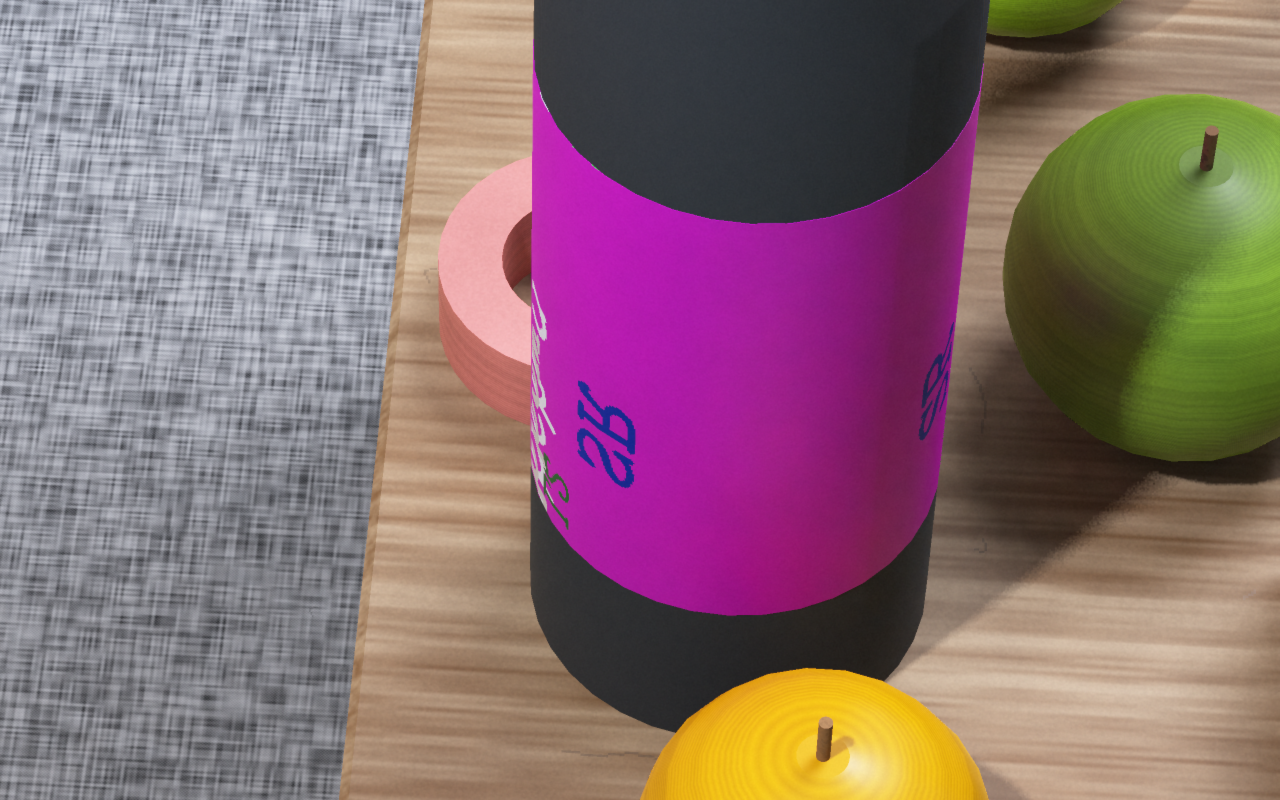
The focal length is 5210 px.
<question>Length of the straight line joining the surface at [875, 417] and the surface at [37, 467]? In m, please.</question>
<answer>0.961</answer>
<question>Length of the straight line joining the surface at [509, 410] and the surface at [437, 24]? In m, please.</question>
<answer>0.105</answer>
<question>Length of the straight line joining the surface at [202, 256] and the surface at [1208, 247]? In m, please.</question>
<answer>0.964</answer>
<question>Guess how far the surface at [1117, 443] is from the lens. In m, please.</question>
<answer>0.997</answer>
<question>What's the distance to the surface at [202, 256] from the camera position? In m, please.</question>
<answer>1.895</answer>
<question>Is the surface at [875, 417] nearer to the camera than the surface at [437, 24], or the other way round?</question>
<answer>surface at [875, 417]</answer>
<question>Is the camera more than 4 meters away from the surface at [37, 467]? (Y/N)</question>
<answer>N</answer>
